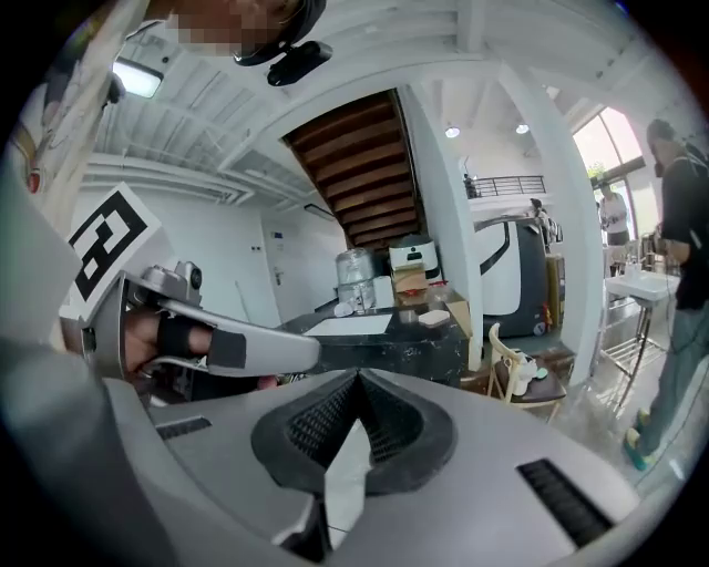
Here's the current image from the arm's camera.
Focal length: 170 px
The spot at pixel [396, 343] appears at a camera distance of 0.55 meters.
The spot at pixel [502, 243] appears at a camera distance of 1.15 meters.
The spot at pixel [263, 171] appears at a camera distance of 2.03 meters.
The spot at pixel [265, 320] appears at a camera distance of 2.60 meters.
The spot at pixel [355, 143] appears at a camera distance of 1.63 meters.
